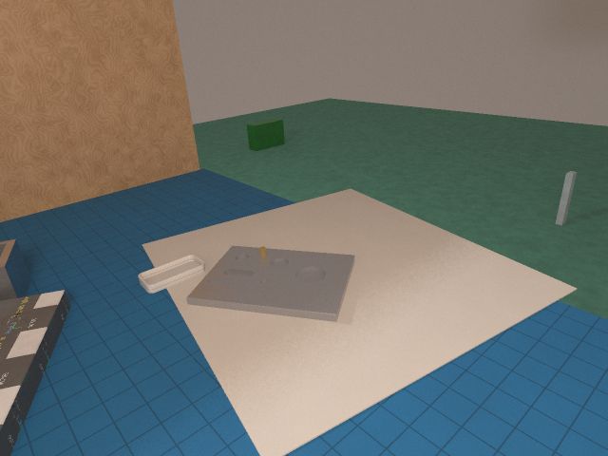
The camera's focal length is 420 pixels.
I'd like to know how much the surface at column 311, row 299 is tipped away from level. 0°
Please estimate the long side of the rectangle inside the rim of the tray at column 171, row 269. 66 millimetres
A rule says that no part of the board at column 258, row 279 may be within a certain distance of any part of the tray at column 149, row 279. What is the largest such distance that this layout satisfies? 13 millimetres
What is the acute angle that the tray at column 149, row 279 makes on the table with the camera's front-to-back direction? 51°
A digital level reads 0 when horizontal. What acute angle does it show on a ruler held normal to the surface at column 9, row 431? 0°
